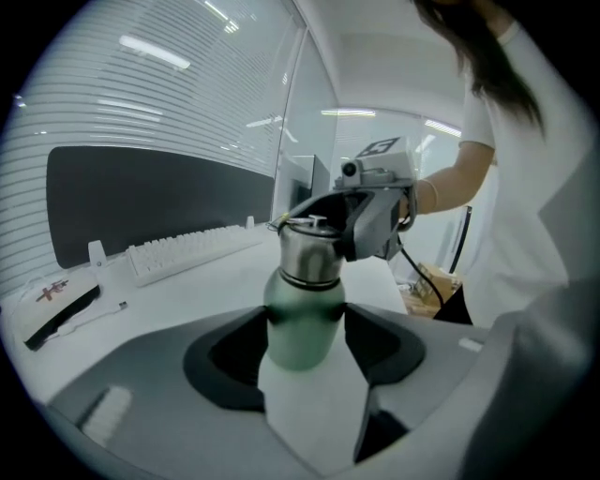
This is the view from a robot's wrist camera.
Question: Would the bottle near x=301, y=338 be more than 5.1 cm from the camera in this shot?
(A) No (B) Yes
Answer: (B) Yes

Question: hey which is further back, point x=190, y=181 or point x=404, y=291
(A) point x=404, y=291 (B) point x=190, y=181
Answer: (A) point x=404, y=291

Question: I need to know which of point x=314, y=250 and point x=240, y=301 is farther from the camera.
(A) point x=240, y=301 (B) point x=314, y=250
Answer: (A) point x=240, y=301

